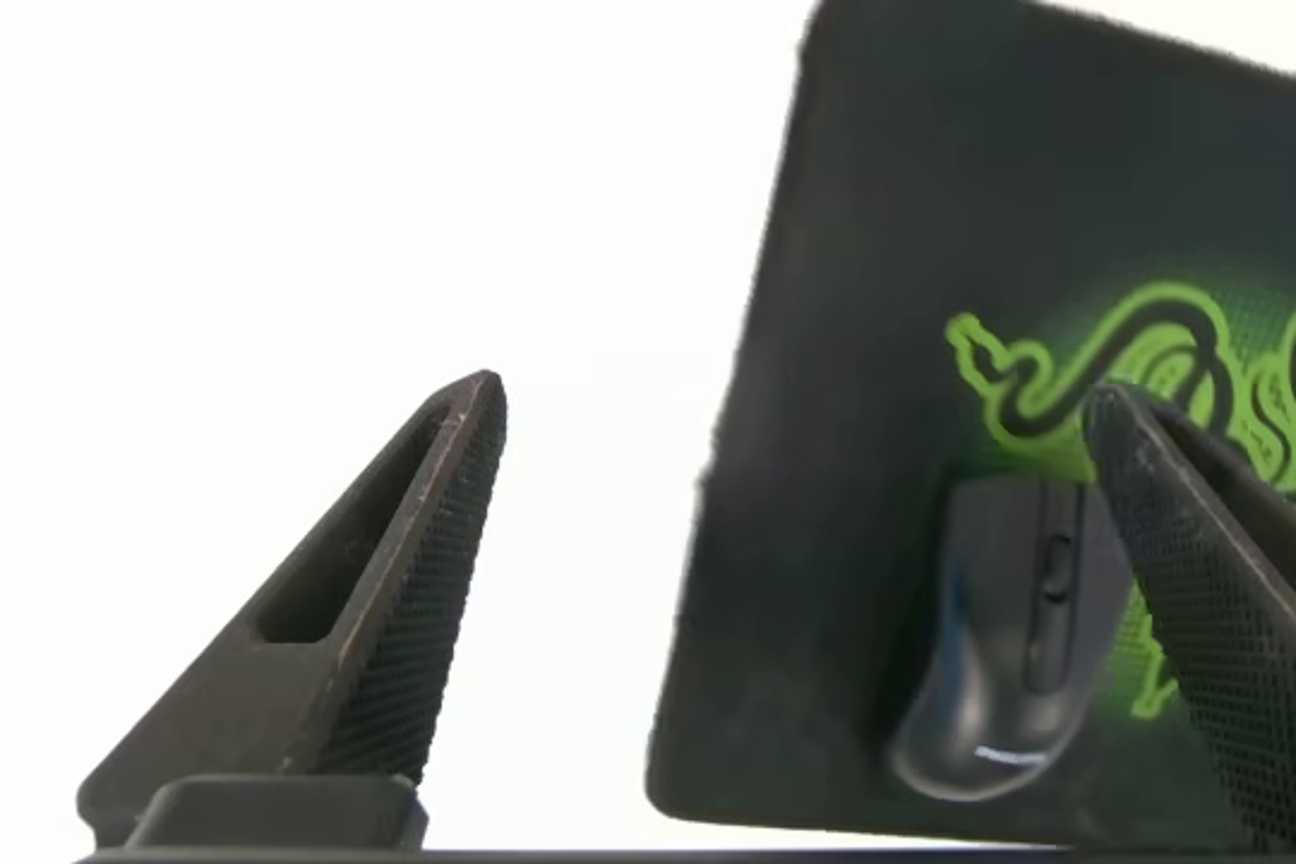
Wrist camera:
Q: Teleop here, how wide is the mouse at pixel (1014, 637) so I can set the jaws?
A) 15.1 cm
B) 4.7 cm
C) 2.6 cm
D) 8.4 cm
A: B
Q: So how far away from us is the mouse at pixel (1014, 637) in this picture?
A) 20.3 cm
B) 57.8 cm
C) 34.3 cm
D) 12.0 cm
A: A
